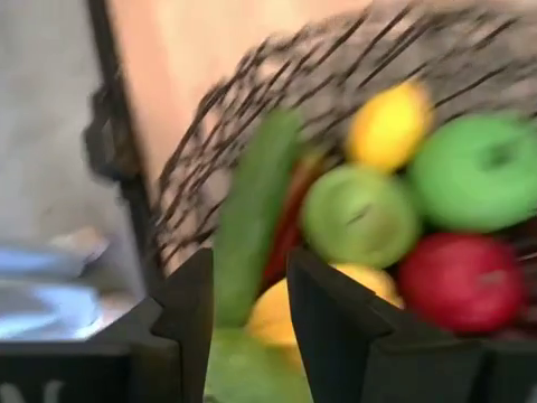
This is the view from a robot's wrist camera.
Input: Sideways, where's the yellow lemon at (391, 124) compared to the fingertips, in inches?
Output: 4 to the right
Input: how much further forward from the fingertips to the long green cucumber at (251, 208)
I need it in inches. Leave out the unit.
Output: 5
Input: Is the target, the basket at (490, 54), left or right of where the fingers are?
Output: right
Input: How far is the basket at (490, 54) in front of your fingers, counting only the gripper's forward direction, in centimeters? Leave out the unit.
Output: 23
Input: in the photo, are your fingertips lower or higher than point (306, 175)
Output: lower
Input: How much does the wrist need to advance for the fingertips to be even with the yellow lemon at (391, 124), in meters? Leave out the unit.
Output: 0.16
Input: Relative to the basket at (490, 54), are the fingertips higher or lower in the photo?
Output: lower
